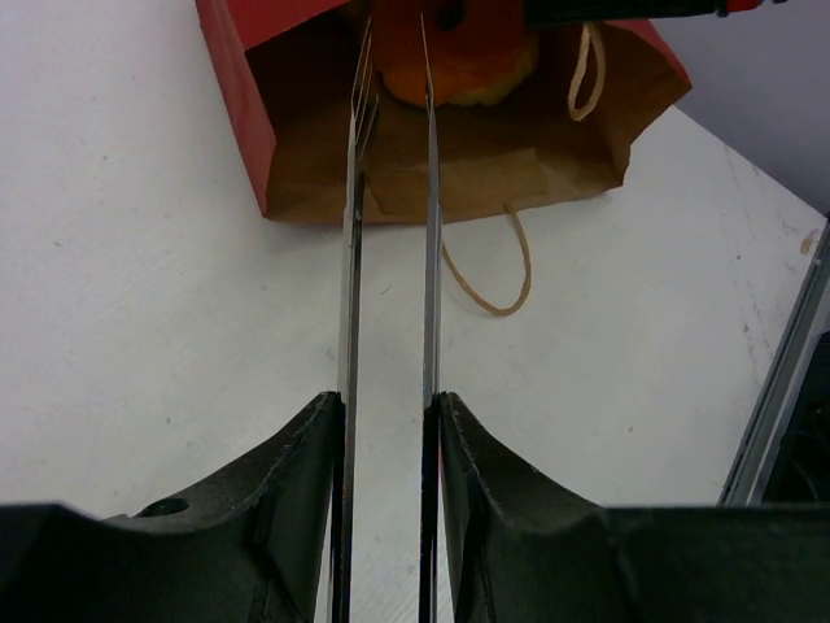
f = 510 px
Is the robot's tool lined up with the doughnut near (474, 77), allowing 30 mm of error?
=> no
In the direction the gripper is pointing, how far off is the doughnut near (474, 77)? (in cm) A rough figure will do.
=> 32 cm
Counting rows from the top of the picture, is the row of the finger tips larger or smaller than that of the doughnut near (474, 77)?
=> larger
